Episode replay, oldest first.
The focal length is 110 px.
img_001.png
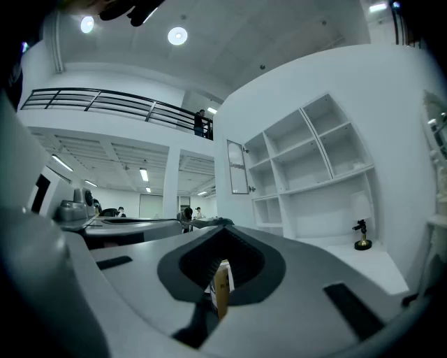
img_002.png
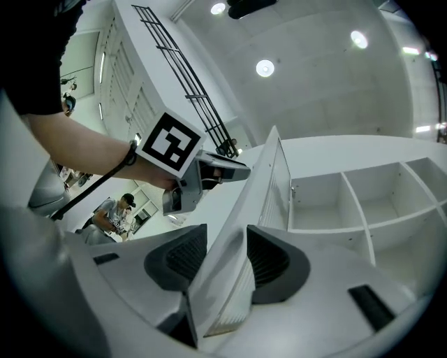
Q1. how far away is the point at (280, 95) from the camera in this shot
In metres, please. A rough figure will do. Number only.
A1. 3.1

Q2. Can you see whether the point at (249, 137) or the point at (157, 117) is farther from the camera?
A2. point at (249, 137)

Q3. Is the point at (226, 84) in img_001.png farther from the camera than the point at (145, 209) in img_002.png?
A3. Nope

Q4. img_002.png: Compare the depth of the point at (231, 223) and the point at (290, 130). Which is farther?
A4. point at (290, 130)

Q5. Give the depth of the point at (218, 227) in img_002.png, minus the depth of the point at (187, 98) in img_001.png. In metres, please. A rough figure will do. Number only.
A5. -2.6

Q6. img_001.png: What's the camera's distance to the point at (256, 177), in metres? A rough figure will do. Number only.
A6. 1.2

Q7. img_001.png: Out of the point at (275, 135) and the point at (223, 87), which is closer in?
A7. point at (275, 135)

